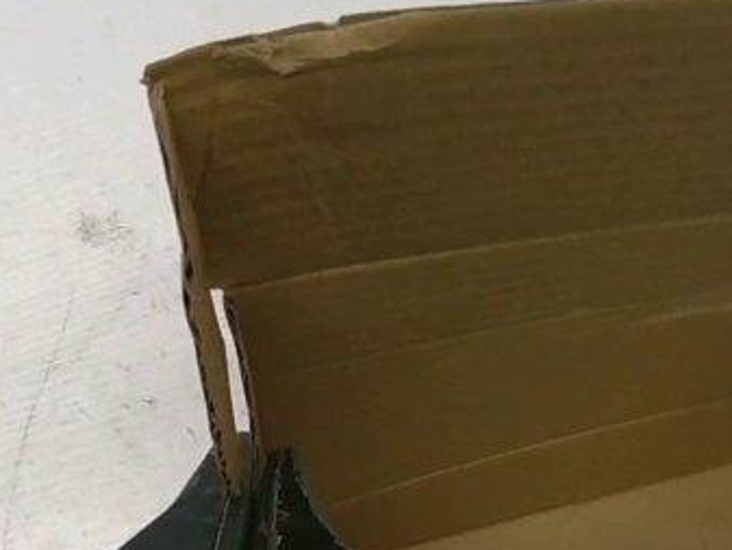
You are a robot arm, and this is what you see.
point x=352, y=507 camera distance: 217 millimeters
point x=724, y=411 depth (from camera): 232 millimeters
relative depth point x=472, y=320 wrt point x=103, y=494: -103 millimeters
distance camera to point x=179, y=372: 282 millimeters
